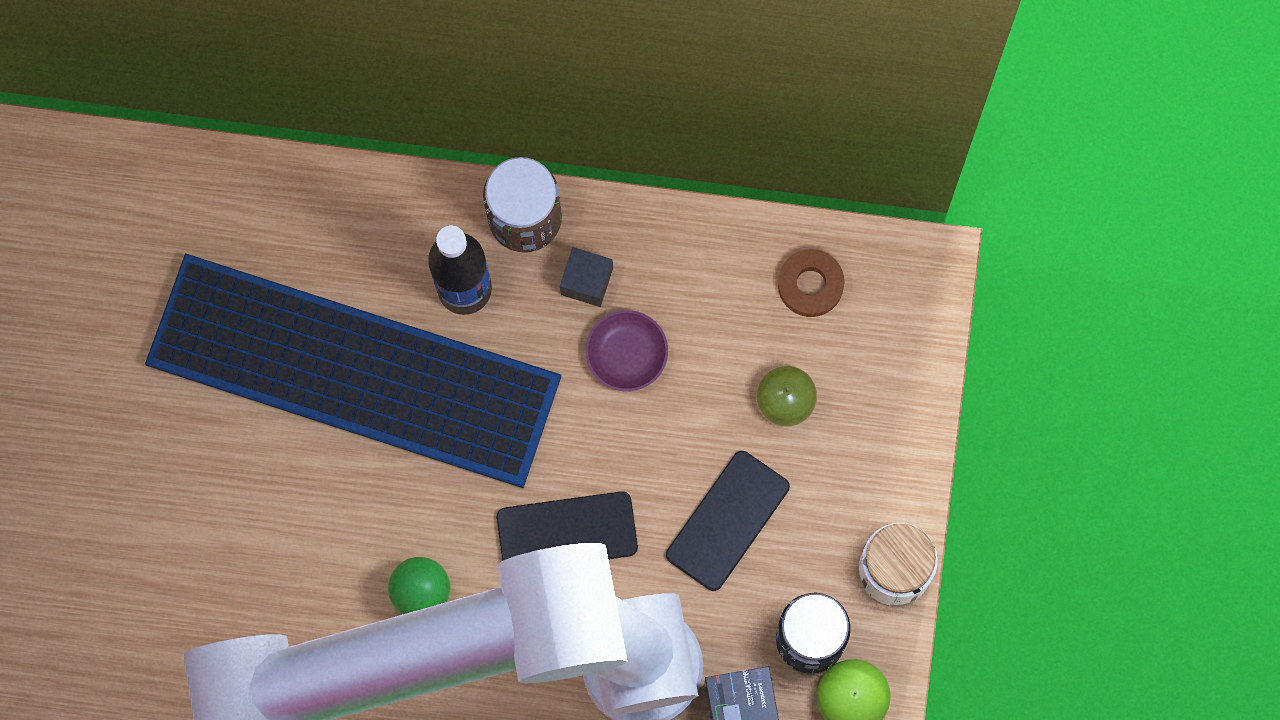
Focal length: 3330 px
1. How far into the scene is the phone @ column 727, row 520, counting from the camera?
approximately 3.58 m
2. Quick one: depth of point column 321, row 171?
approximately 3.67 m
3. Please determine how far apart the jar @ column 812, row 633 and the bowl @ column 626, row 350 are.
approximately 0.39 m
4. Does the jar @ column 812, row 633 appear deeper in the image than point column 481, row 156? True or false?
false
